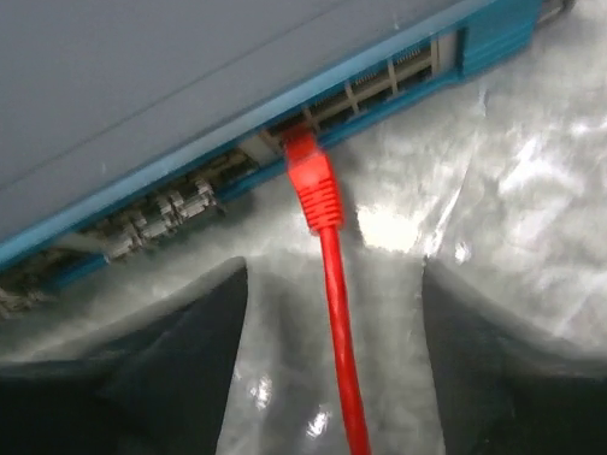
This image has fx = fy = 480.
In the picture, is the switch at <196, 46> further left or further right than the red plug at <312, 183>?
Left.
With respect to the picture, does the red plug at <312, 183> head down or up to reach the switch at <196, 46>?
Up.
